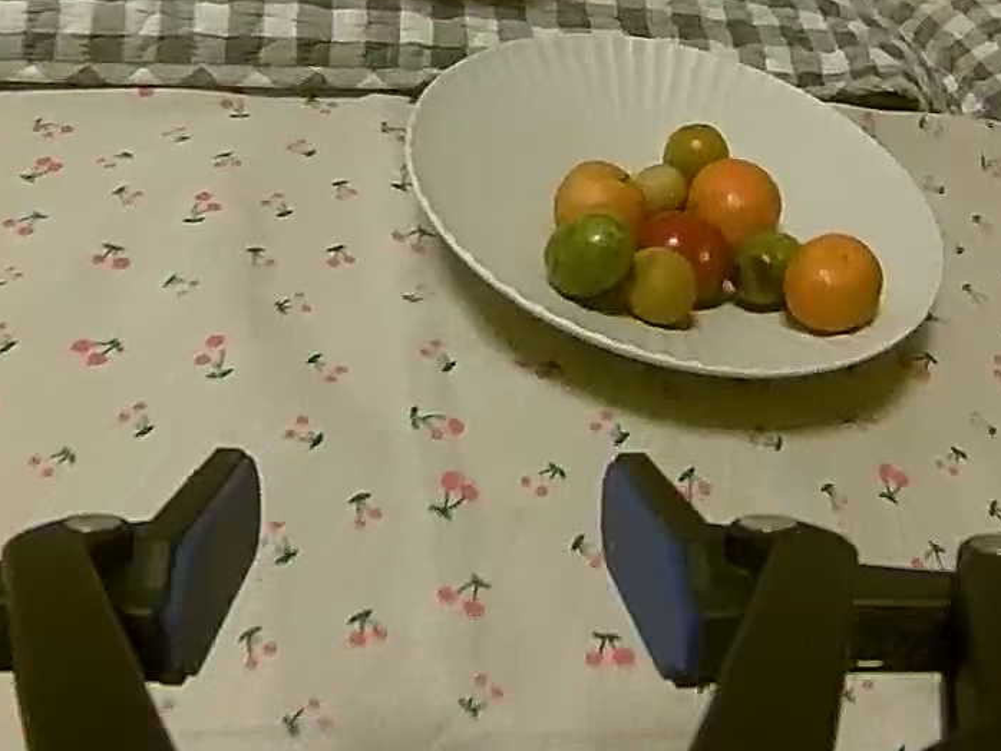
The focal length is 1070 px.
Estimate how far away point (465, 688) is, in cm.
26.2
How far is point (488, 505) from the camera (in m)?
0.31
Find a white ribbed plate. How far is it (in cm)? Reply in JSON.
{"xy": [498, 131], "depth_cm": 43.1}
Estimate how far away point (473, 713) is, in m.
0.26
